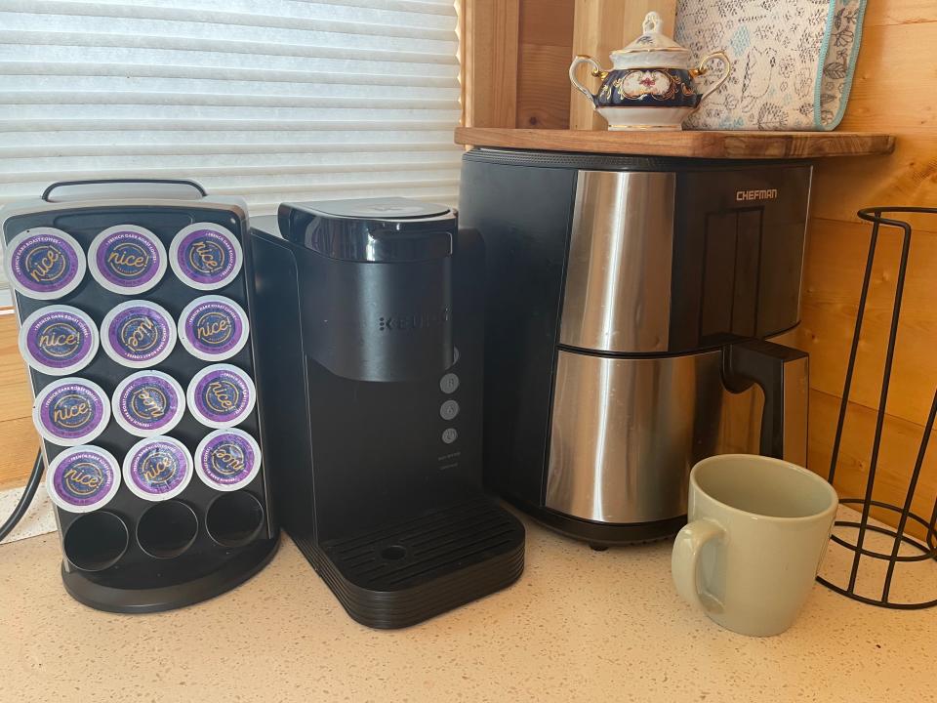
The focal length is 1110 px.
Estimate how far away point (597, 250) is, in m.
0.793
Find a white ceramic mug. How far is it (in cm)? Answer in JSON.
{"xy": [753, 540], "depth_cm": 73.6}
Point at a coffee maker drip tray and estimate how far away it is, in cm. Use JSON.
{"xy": [423, 562], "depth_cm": 78.9}
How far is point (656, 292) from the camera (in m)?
0.790
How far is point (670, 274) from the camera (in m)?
0.789
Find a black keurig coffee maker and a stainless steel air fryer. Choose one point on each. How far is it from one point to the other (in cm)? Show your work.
Black keurig coffee maker: at (381, 403), depth ≈ 81.2 cm
Stainless steel air fryer: at (633, 328), depth ≈ 79.8 cm
Offset in the image plane ≈ 19.0 cm
Depth offset = 81.2 - 79.8 = 1.4 cm
Distance = √(offset in the image plane² + depth offset²) = √(19.0² + 1.4²) = 19.1 cm
